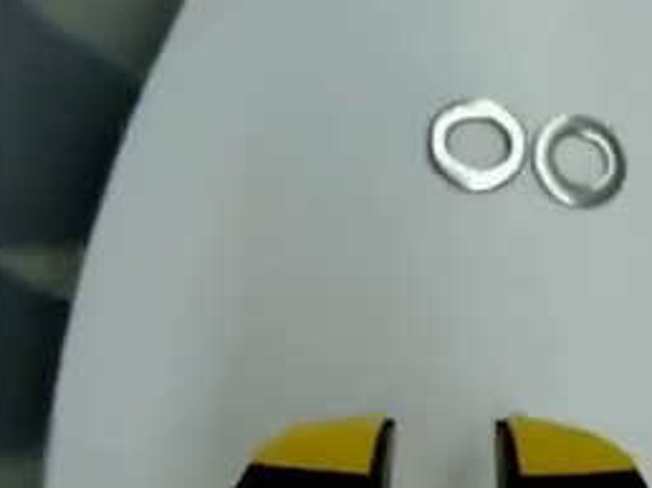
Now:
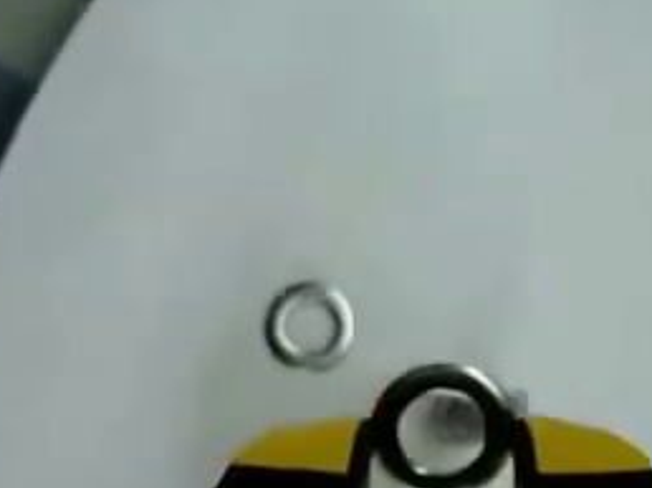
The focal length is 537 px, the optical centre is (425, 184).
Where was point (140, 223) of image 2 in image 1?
[347, 92]
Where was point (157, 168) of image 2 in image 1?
[355, 38]
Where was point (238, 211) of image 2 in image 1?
[460, 64]
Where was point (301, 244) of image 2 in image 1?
[535, 86]
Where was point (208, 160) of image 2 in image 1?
[411, 25]
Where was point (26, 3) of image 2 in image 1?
out of view
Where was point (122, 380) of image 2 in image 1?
[356, 265]
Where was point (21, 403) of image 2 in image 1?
[206, 333]
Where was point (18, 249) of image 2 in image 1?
[184, 150]
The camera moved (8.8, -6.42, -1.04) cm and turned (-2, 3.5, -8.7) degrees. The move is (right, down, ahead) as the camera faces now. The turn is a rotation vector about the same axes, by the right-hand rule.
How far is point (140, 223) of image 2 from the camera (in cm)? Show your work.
Match in image 1: (347, 92)
Lens distortion: too large to triangulate
Estimated depth ≈ 20.9 cm
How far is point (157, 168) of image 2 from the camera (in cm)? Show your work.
Match in image 1: (355, 38)
Lens distortion: too large to triangulate
Estimated depth ≈ 21.9 cm
